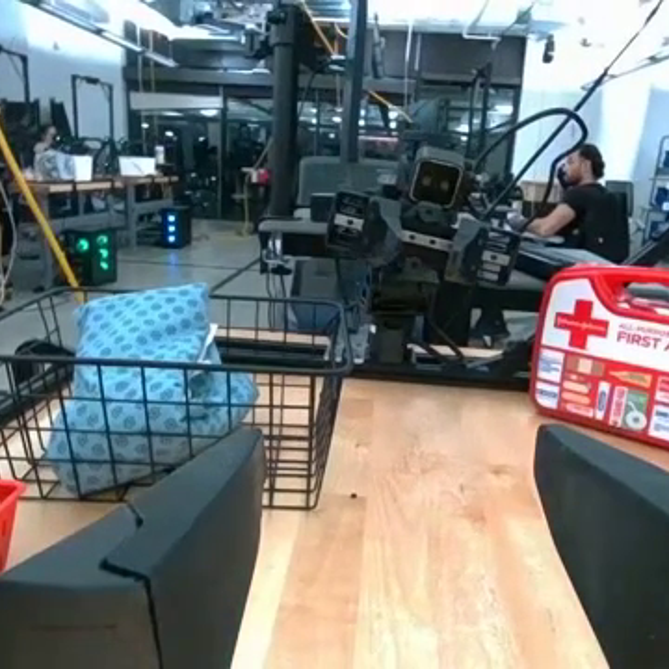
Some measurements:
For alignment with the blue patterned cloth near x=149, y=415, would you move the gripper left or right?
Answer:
Left
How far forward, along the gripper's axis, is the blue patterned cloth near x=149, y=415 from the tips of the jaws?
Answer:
0.292 m
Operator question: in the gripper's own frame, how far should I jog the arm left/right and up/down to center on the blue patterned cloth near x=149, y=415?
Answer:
0.153 m to the left and 0.143 m down
